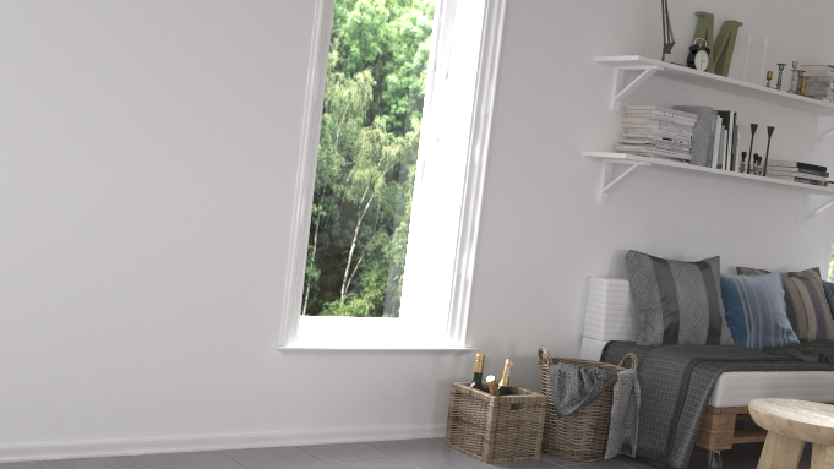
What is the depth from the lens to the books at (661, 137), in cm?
490.2
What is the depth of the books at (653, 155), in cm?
490.0
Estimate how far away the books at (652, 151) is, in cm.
489.9
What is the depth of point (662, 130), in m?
4.908
